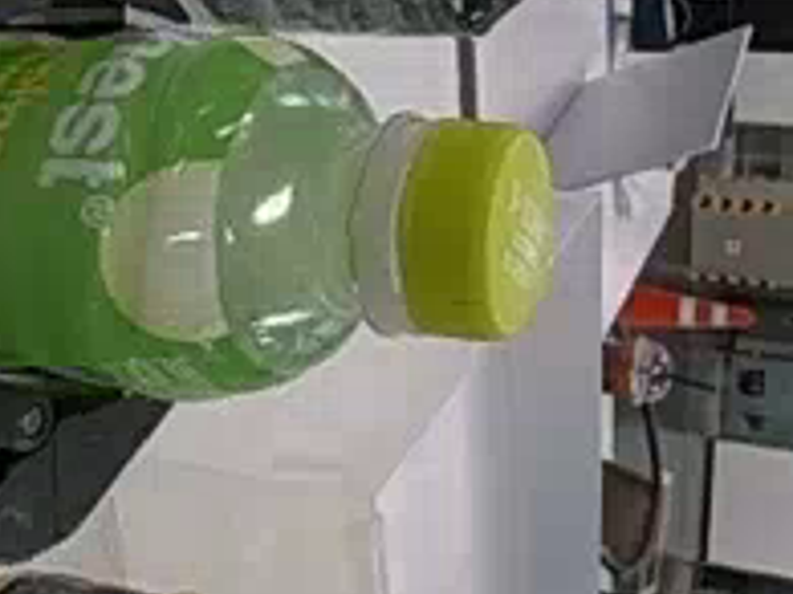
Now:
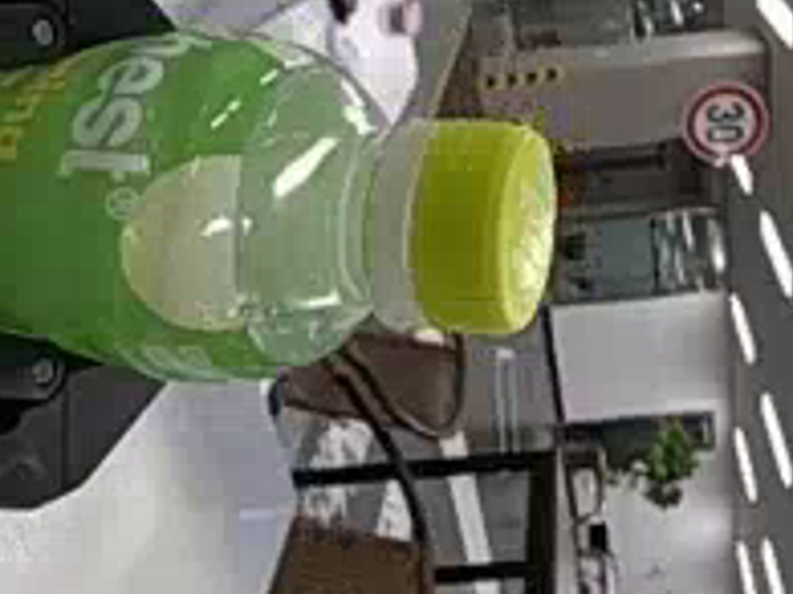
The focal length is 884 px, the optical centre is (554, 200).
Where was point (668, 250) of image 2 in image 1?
out of view
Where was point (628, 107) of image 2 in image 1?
out of view
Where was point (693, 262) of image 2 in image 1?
out of view
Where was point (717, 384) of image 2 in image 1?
out of view
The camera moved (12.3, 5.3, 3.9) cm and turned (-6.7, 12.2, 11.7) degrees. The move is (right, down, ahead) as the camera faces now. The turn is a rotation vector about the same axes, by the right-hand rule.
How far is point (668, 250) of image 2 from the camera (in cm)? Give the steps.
In image 1: out of view, so can't triangulate
Depth ≈ 1043.9 cm
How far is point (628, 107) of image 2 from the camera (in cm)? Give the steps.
In image 1: out of view, so can't triangulate
Depth ≈ 783.7 cm
